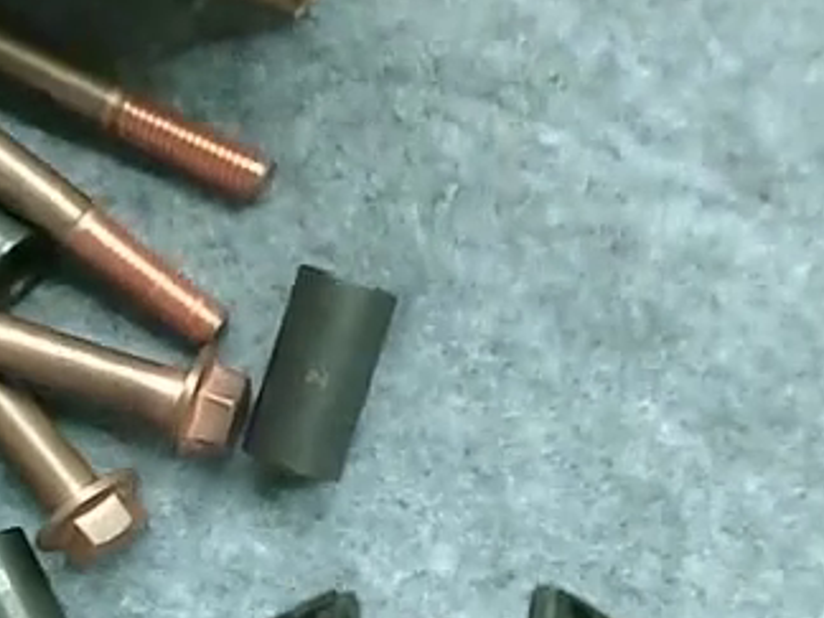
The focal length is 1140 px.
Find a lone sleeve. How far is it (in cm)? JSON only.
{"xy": [321, 375], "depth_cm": 18.9}
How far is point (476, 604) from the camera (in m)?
0.203
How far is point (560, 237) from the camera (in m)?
0.202
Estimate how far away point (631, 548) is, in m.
0.201
